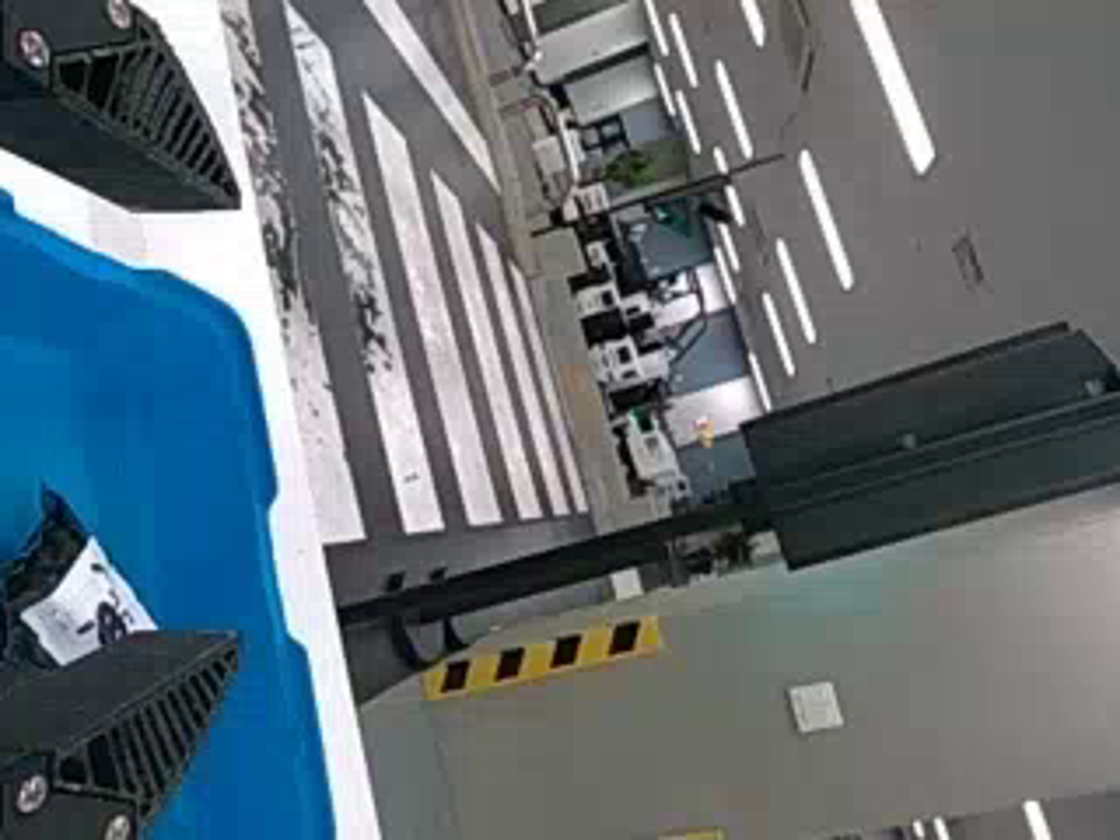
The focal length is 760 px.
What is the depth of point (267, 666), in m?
0.410
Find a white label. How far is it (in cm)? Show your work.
Location: (89, 614)
Endpoints: (43, 642), (125, 582)
Size in pixels = sqrt((125 - 43)^2 + (642 - 582)^2) = 102 px
Physical size: about 4.7 cm
Distance from the camera = focal length * physical size / size in pixels = 760 * 4.7 / 102 = 35.0 cm
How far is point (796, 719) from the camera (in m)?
2.193
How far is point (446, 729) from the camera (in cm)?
244.8
